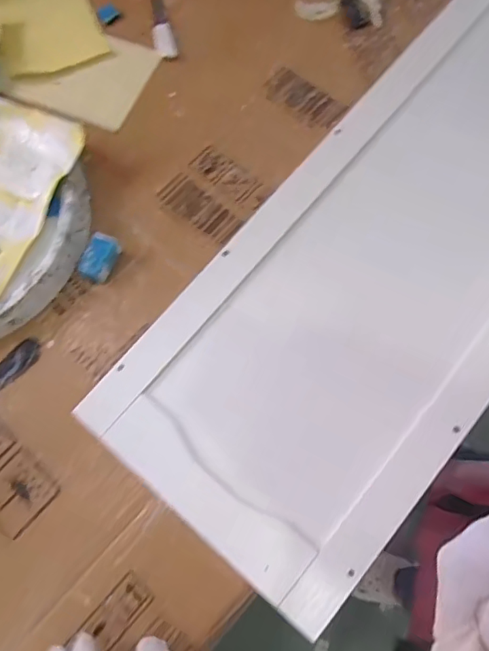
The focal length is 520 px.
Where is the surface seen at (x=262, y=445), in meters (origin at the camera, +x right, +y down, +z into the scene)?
(0.017, 0.115, 0.500)

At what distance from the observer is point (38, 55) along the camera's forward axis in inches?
25.18

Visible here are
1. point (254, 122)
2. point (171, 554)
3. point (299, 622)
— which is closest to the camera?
point (299, 622)

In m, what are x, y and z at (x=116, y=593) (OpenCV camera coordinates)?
(-0.116, 0.242, 0.467)

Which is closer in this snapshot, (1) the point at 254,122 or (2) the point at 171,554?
(2) the point at 171,554

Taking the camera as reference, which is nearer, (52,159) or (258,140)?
(52,159)

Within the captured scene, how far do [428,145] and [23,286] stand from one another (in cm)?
48.9

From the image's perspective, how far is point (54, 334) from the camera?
1.757 ft

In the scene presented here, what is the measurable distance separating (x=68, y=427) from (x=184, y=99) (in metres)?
0.41

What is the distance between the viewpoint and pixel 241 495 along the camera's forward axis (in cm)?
47.6

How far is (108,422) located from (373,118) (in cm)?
44.2

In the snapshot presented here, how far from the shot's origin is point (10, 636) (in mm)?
457

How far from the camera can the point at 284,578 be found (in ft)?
1.48

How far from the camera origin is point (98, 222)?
0.57 metres

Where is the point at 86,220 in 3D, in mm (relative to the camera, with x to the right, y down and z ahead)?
(-175, -116, 569)

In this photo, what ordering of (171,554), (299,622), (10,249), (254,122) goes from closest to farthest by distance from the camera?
1. (299,622)
2. (171,554)
3. (10,249)
4. (254,122)

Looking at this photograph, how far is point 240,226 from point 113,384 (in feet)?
0.70

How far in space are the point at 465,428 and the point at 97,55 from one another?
0.60 metres

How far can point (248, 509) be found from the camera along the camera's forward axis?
0.47 meters

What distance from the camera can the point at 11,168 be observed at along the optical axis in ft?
1.90

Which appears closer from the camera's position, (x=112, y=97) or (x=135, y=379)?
(x=135, y=379)

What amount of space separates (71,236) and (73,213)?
2.5 cm

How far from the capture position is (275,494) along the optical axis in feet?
1.57
